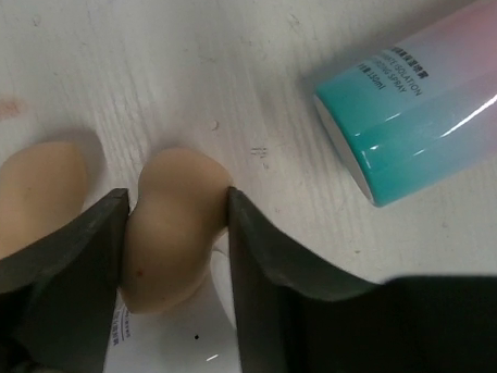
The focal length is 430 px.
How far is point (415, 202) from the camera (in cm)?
16.3
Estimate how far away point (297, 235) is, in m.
0.17
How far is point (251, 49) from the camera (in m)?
0.16
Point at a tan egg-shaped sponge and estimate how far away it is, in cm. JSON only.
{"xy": [38, 190], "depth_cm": 15.0}
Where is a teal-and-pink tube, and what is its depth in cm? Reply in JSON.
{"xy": [447, 98], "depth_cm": 11.4}
